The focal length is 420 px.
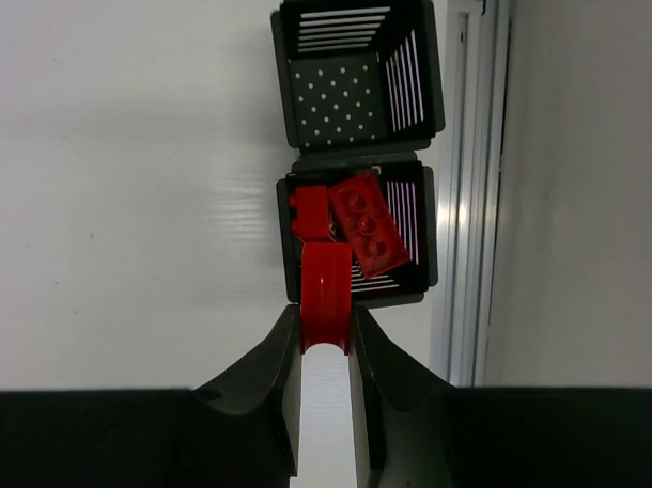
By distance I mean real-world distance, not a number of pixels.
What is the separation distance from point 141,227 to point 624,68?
0.34 meters

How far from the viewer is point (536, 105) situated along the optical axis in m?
0.33

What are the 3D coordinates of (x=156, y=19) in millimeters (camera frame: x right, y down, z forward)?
(-121, -161, 303)

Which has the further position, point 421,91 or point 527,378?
point 527,378

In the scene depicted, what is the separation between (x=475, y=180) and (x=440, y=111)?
15.1 centimetres

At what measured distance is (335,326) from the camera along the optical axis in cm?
13.6

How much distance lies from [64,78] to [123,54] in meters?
0.04

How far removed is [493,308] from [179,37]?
0.34 metres

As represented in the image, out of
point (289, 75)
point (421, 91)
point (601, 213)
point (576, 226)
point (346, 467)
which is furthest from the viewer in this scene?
point (346, 467)

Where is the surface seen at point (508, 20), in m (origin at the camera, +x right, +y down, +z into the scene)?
(0.156, -0.192, 0.357)

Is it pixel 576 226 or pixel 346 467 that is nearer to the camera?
pixel 576 226

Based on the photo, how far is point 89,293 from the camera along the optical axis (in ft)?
1.07

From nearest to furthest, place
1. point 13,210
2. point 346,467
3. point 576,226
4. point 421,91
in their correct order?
point 421,91, point 576,226, point 13,210, point 346,467

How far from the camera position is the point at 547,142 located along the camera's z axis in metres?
0.32

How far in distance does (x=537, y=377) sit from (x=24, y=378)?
410 mm

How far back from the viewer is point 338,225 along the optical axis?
10.76 inches

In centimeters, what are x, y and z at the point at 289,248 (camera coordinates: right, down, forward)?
(-2.1, 0.3, 24.5)

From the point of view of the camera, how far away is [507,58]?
0.37 meters

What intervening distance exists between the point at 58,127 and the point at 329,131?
198 mm

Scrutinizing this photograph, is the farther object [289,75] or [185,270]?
[185,270]

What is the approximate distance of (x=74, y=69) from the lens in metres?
0.30

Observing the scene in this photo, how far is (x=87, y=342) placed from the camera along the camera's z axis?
1.089 feet

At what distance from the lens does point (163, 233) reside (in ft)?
1.07
